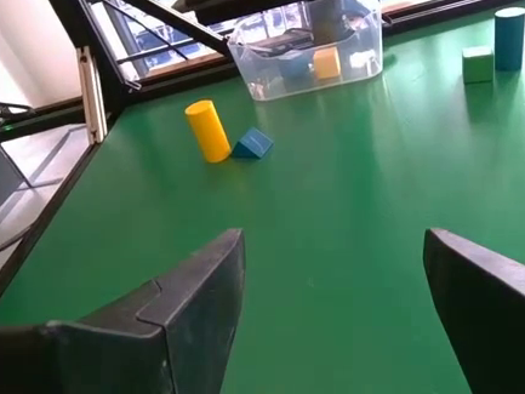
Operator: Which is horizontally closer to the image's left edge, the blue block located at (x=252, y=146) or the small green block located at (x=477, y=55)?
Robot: The blue block.
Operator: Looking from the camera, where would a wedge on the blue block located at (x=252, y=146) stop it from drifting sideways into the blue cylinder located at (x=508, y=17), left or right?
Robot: Right.
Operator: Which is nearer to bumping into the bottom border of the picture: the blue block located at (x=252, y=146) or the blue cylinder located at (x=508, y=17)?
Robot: The blue block.
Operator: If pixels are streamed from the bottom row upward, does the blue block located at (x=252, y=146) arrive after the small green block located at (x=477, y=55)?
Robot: No.
